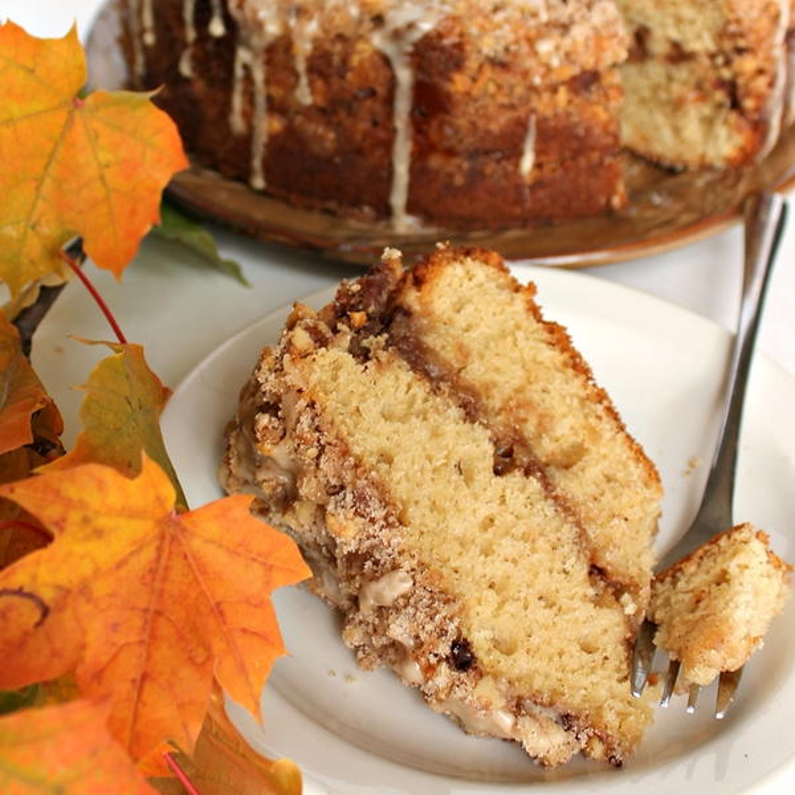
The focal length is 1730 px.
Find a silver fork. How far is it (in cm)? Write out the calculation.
Position in the image: (726, 448)
Opposite edges: (667, 702), (774, 194)
Size in the image = √((774 − 667)² + (702 − 194)²) = 519 px
Real size ≈ 14.0 cm
Distance from the camera = focal length × real size / size in the image = 1730 × 14.0 / 519 = 46.7 cm
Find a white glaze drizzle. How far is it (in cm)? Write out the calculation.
Position in the image: (259, 76)
Opposite edges: (252, 187), (259, 7)
Size in the image = √((259 − 252)² + (187 − 7)²) = 180 px
Real size ≈ 5.6 cm
Distance from the camera = focal length × real size / size in the image = 1730 × 5.6 / 180 = 53.8 cm
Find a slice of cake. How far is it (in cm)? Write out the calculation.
Position in the image: (460, 498)
Opposite edges: (341, 288), (619, 761)
Size in the image = √((619 − 341)² + (761 − 288)²) = 549 px
Real size ≈ 13.1 cm
Distance from the camera = focal length × real size / size in the image = 1730 × 13.1 / 549 = 41.3 cm
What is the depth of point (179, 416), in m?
0.442
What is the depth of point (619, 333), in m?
0.484
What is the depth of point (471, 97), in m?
0.529
